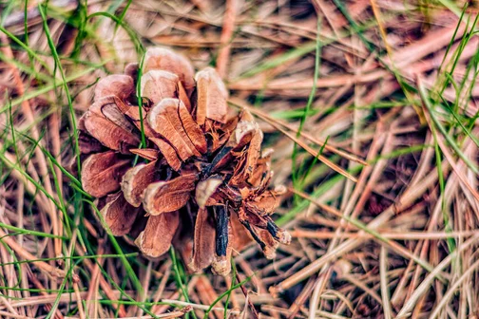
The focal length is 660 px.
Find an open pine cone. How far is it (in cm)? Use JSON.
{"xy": [178, 164], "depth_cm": 15.7}
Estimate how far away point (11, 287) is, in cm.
16.8
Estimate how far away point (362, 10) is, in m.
0.184
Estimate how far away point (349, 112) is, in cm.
18.5
